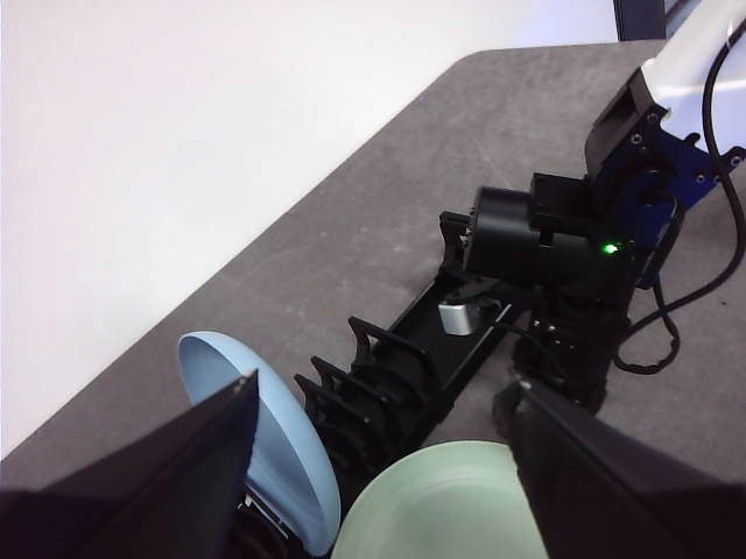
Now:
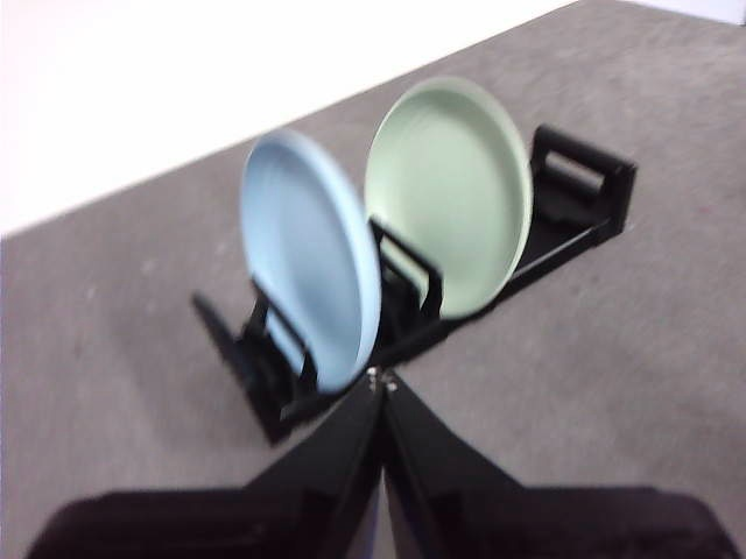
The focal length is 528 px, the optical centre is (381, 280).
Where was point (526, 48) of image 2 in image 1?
[419, 124]
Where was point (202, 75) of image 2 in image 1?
[131, 256]
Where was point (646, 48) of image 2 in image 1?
[522, 92]
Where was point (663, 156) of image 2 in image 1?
hidden
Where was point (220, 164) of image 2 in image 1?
[174, 328]
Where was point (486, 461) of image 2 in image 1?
on the gripper
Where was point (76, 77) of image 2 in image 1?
[15, 304]
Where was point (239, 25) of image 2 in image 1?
[152, 202]
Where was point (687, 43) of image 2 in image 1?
[557, 75]
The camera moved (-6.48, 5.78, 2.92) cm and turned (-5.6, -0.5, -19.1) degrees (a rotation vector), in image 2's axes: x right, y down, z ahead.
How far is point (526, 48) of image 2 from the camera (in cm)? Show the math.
In image 1: (419, 124)
Lens distortion: small
Without the rotation = (419, 124) rotated by (5.6, 0.5, 19.1) degrees = (484, 90)
Shift in x = 484 - 526 = -42 px
Pixels from centre = 484 - 381 = 103 px
Depth = (focal length * move right - pixels from centre * move ahead) / shift = (528 * (-6.48) - 103 * 2.92) / (-42) = (-3421.44 - 300.76) / (-42) = -3722.2 / (-42) = 88.6 cm
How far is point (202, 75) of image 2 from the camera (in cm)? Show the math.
In image 1: (131, 256)
Lens distortion: small
Without the rotation = (131, 256) rotated by (5.6, 0.5, 19.1) degrees = (163, 124)
Shift in y = 124 - 75 = 49 px
Pixels from centre = 124 - 280 = -156 px
Depth = (focal length * move down - pixels from centre * move ahead) / shift = (528 * 5.78 - (-156) * 2.92) / 49 = (3051.84 - (-455.52)) / 49 = 3507.36 / 49 = 71.6 cm
